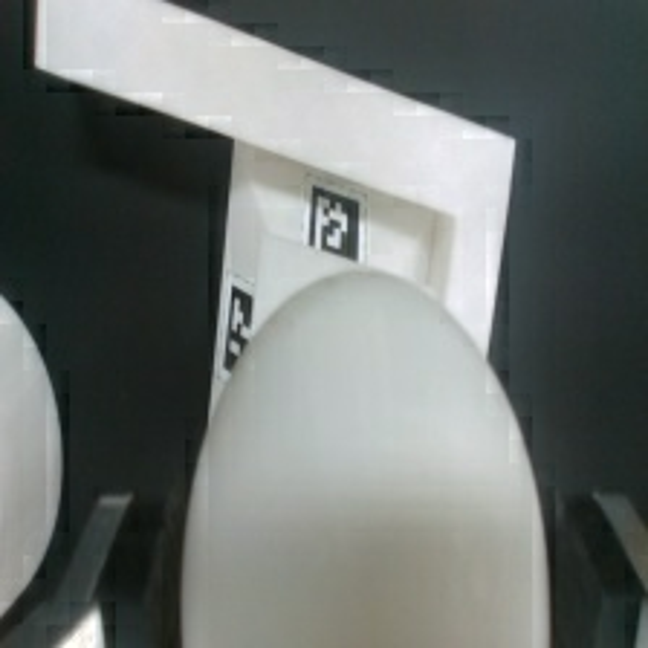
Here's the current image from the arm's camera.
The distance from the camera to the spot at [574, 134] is 214 mm.
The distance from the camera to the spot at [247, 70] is 167 mm.
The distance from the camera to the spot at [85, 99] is 188 mm.
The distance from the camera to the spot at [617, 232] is 221 mm.
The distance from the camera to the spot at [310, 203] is 188 mm.
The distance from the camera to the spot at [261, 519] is 66 mm.
